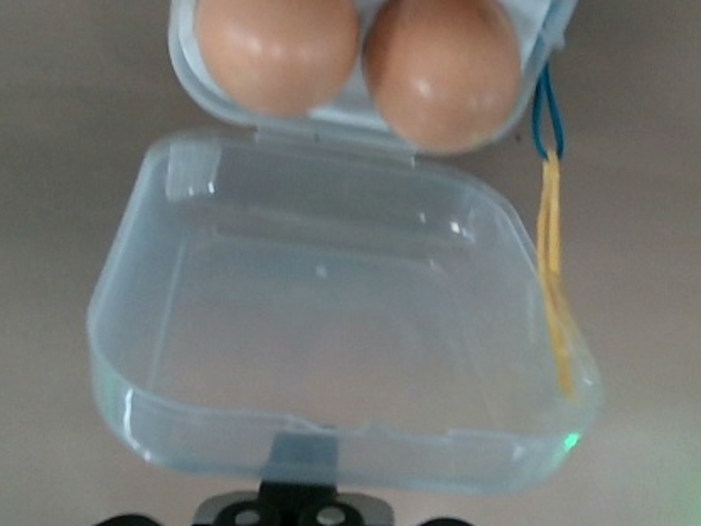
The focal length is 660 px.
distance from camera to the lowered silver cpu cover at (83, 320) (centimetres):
Lowered silver cpu cover not found.
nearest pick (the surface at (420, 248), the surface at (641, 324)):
surface at (420, 248)
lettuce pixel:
Lettuce not visible.
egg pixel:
(444, 66)
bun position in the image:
No bun in view.
